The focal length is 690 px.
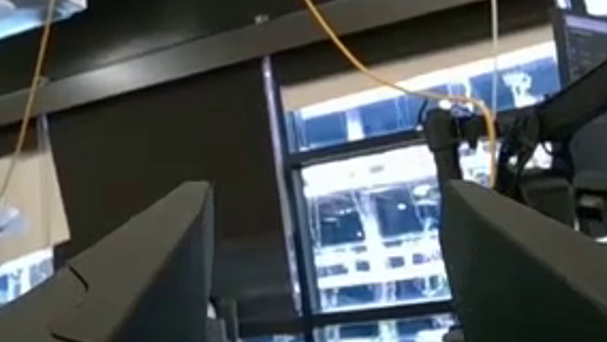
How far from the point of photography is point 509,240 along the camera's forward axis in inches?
3.25

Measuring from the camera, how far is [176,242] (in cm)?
8.1

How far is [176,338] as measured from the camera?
0.273 ft

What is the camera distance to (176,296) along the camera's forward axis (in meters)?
0.082

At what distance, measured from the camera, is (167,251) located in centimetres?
7.9
